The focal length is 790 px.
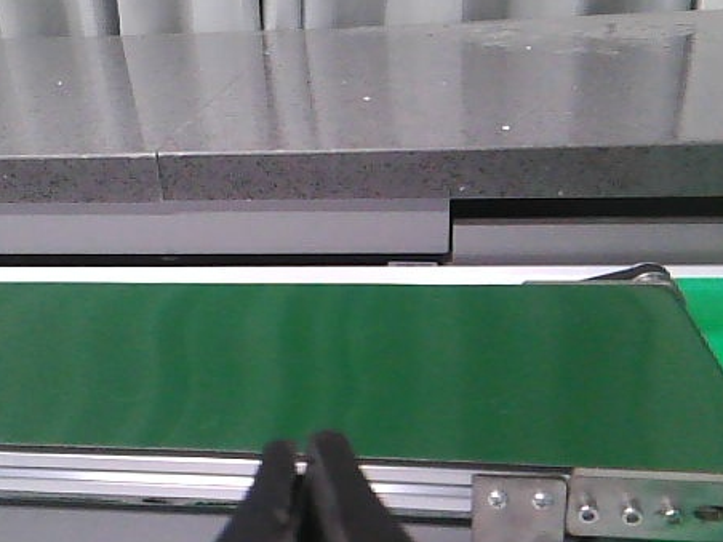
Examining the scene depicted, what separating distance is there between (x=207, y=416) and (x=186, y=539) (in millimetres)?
73

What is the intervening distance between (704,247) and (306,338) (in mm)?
364

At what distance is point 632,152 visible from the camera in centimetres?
56.6

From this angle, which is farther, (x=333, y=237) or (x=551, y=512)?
(x=333, y=237)

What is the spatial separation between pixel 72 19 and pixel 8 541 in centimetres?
104.2

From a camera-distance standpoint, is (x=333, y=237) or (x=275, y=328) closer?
(x=275, y=328)

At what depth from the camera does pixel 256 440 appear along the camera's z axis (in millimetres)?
312

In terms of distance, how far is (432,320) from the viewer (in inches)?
15.56

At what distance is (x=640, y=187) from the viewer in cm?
57.7

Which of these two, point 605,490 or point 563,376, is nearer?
point 605,490

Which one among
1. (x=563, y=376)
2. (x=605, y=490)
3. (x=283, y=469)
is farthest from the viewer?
(x=563, y=376)

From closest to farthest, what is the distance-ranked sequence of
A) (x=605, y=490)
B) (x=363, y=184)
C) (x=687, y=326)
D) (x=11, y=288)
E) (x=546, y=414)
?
(x=605, y=490), (x=546, y=414), (x=687, y=326), (x=11, y=288), (x=363, y=184)

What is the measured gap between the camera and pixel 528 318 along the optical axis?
395 millimetres

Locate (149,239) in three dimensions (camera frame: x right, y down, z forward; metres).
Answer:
(-0.172, -0.026, 0.628)

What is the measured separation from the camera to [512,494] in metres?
0.296

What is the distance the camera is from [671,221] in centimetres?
60.8

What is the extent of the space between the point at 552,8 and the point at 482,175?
0.688m

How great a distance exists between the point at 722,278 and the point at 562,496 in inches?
10.95

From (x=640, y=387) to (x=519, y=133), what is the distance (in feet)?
1.000

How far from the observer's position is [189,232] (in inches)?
24.53

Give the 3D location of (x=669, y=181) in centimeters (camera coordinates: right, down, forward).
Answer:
(21.3, -6.2, 57.4)

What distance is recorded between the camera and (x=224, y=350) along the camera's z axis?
0.374 metres

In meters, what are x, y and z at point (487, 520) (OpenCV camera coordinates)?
(0.047, 0.094, 0.301)
